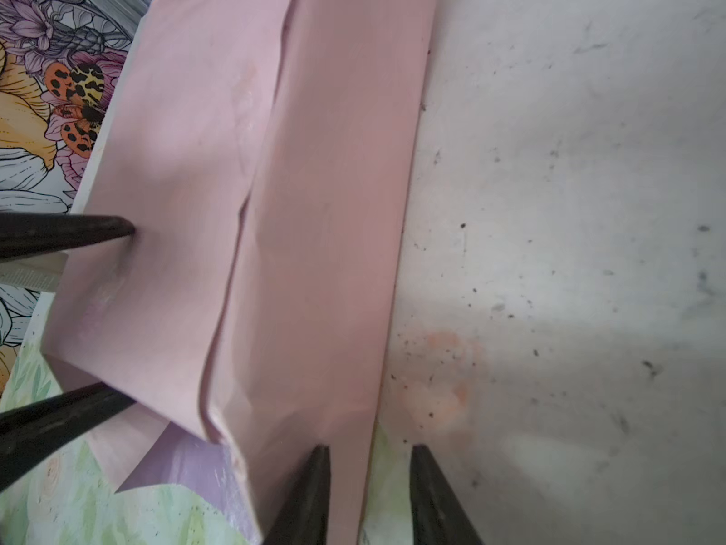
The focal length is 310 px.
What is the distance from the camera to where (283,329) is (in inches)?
3.17

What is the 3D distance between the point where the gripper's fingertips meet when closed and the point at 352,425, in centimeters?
1.9

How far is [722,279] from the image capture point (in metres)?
0.081

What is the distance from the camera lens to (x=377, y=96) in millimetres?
120

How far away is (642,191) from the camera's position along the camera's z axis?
9.7 centimetres

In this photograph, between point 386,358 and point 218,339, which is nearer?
point 218,339

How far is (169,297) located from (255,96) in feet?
0.189

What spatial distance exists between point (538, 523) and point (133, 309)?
13.8 centimetres

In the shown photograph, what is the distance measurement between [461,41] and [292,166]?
123mm

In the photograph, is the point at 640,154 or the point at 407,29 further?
the point at 407,29

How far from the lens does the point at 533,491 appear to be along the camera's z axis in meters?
0.090

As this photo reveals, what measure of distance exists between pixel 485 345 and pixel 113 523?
28.5 cm

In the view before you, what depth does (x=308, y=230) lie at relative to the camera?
0.090 m

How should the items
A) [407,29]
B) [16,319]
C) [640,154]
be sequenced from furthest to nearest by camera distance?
[16,319] → [407,29] → [640,154]

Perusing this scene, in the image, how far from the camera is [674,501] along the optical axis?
7.4 cm

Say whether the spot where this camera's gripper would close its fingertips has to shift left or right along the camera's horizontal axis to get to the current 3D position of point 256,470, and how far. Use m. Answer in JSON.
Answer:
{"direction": "left", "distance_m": 0.027}

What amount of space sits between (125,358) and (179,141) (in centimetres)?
6.9

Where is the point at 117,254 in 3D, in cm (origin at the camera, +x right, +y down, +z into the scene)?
(-9.2, -0.6, 11.7)

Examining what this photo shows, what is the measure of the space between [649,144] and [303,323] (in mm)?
122

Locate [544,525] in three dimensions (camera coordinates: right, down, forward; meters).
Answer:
(0.055, 0.071, 0.086)

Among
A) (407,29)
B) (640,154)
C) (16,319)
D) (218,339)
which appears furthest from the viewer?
(16,319)

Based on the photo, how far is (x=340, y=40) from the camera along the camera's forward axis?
0.101 meters

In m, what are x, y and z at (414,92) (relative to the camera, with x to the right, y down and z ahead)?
(0.024, -0.078, 0.146)

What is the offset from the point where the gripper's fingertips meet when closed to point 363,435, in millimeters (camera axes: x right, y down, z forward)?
(-1, 5, 26)

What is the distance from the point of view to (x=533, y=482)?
9.1 centimetres

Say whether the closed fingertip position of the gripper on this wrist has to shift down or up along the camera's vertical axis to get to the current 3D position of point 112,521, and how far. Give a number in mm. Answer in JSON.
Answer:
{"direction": "down", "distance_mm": 113}
